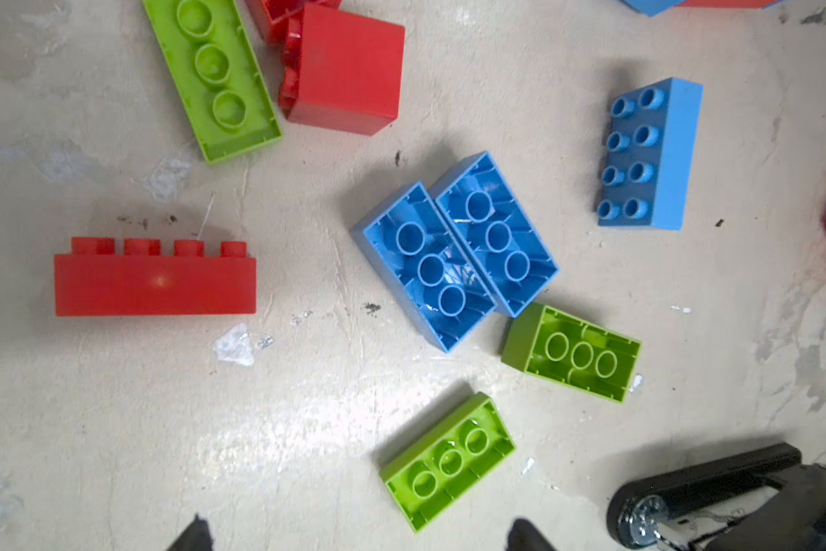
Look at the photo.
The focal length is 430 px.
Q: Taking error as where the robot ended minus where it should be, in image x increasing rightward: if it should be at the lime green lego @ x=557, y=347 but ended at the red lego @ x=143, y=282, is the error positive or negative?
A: negative
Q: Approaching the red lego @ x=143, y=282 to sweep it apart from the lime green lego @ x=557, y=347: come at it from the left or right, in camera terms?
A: right
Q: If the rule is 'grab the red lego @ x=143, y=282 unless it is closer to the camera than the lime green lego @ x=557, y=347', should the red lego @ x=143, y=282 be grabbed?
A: no
